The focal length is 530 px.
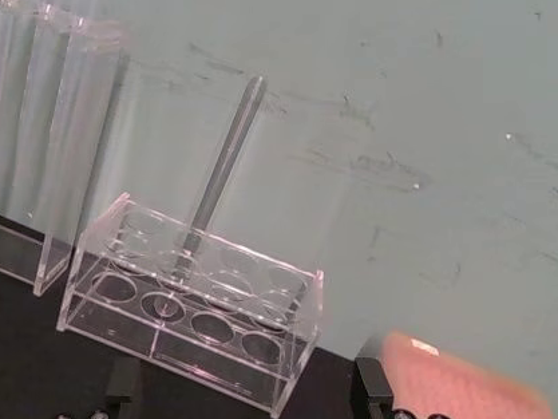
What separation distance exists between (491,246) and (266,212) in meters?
0.158

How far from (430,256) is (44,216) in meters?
0.296

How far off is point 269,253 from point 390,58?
6.41 inches

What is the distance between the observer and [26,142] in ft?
1.250

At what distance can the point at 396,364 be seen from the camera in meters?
0.356

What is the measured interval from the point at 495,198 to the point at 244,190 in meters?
0.171

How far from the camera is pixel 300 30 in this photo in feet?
1.116

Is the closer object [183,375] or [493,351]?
[183,375]

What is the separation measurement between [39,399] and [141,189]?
17.1cm

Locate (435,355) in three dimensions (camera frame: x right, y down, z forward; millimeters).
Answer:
(109, 102, 382)

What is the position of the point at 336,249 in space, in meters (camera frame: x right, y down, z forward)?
(0.041, 0.030, 0.396)

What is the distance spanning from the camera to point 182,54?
0.354 meters

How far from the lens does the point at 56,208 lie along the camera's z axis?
1.219ft

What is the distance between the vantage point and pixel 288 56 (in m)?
0.347

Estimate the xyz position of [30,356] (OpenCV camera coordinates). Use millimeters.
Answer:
(-149, 88, 301)

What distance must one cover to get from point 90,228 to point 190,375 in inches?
4.51

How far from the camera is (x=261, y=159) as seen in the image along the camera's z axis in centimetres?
37.6

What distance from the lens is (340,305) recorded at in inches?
16.27

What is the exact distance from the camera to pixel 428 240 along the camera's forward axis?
38.5 centimetres
